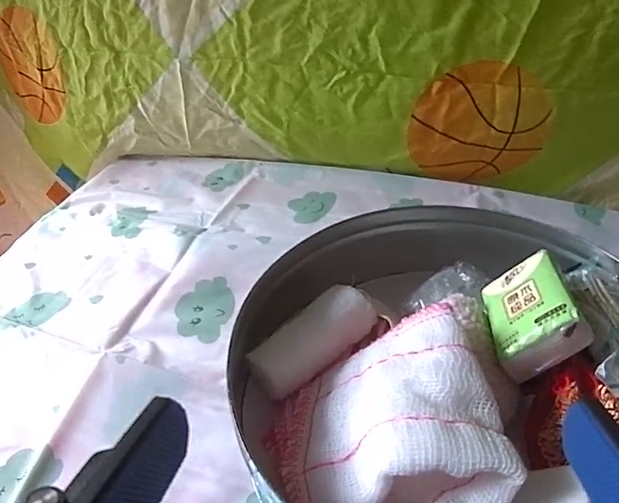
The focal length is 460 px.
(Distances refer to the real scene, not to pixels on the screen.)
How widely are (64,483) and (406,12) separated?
447 millimetres

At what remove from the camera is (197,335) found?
311 millimetres

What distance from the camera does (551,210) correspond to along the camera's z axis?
0.448 metres

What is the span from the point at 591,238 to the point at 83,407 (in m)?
0.470

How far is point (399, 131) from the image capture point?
45.6 cm

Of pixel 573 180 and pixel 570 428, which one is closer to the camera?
pixel 570 428

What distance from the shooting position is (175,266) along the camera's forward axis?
0.377 meters

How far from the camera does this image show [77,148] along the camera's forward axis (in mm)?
569

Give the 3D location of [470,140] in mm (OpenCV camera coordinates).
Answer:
(163, -116, 443)

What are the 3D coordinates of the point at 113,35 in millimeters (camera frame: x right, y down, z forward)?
(-229, -243, 449)

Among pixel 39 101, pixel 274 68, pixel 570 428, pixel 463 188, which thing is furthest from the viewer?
pixel 39 101

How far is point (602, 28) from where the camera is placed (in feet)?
1.080

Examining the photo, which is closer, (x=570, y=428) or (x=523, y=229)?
(x=570, y=428)

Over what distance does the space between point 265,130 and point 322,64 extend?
0.103 metres

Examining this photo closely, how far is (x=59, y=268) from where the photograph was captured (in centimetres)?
38.0

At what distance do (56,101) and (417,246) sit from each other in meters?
0.495

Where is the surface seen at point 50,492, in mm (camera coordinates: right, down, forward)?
(-53, 45, 70)

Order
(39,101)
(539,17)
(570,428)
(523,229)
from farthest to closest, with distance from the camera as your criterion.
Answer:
(39,101) → (539,17) → (523,229) → (570,428)

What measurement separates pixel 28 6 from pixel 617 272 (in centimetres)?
68.1

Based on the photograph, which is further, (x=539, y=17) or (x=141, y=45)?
(x=141, y=45)

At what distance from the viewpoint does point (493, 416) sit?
6.94 inches

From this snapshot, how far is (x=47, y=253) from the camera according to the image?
401mm

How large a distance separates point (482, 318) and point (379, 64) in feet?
0.911
